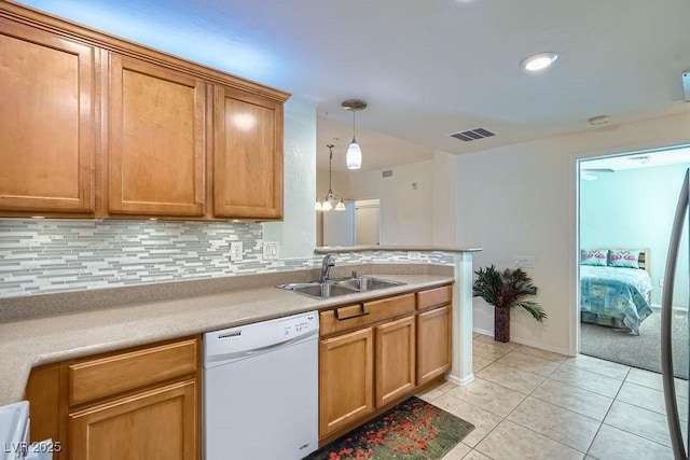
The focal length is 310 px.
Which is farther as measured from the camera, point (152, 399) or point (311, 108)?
point (311, 108)

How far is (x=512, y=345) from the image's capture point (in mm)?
3547

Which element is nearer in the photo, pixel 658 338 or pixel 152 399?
pixel 152 399

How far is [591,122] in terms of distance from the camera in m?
2.85

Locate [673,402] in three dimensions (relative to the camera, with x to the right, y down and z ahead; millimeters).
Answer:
(1165, 612, 1086)

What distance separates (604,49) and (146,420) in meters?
2.98

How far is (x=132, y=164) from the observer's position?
59.2 inches

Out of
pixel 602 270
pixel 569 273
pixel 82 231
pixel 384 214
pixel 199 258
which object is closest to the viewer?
pixel 82 231

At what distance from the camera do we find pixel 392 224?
19.7 ft

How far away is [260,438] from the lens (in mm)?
1541

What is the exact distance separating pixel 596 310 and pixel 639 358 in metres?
1.00

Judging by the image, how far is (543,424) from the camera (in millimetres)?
2084

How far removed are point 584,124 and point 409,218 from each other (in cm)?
307

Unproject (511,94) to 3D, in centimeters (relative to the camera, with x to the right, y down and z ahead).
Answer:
(126, -103, 231)

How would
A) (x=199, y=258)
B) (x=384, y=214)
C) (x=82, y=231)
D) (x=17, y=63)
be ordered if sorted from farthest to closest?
(x=384, y=214) > (x=199, y=258) > (x=82, y=231) > (x=17, y=63)

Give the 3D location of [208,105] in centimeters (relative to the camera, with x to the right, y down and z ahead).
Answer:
(-77, -71, 173)

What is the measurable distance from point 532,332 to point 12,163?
4.41 meters

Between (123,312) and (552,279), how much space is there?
12.7ft

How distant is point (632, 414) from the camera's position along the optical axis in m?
2.20

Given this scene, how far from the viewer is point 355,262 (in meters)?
2.79

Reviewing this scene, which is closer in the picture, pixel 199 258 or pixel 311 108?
pixel 199 258

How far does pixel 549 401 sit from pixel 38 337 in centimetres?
316

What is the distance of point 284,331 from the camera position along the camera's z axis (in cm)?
160
